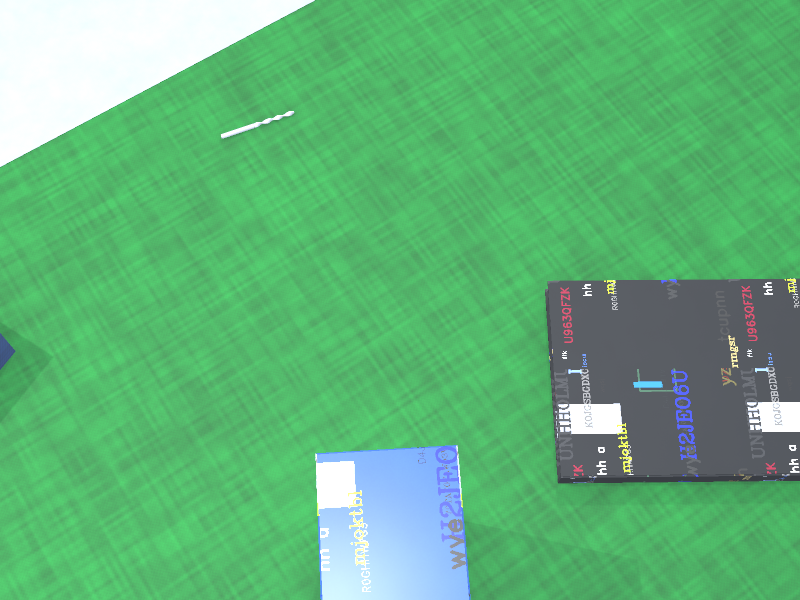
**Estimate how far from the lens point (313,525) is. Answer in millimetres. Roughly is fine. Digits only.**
705

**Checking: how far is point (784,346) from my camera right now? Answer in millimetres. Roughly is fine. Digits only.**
738

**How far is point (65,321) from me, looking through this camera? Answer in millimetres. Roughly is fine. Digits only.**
755

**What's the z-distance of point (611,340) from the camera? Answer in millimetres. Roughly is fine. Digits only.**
738

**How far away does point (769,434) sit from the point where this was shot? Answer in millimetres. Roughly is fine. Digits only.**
715

